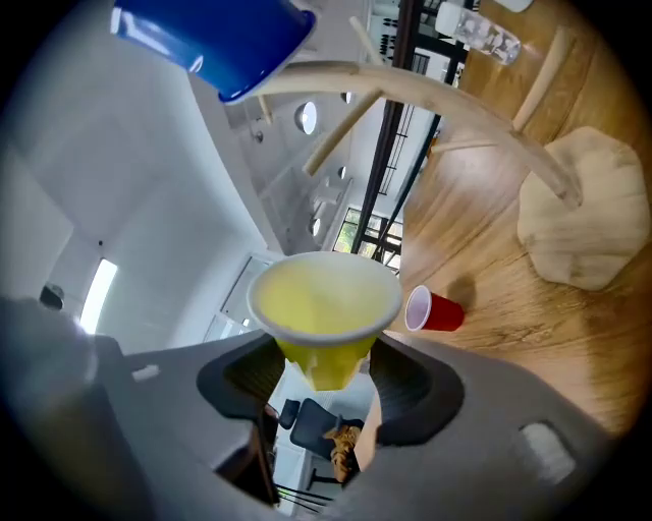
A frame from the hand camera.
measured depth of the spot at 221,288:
1.83 meters.
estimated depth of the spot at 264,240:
1.99 meters.
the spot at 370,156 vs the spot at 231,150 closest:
The spot at 231,150.
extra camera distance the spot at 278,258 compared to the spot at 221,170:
0.93 meters.
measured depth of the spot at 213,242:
2.07 meters.
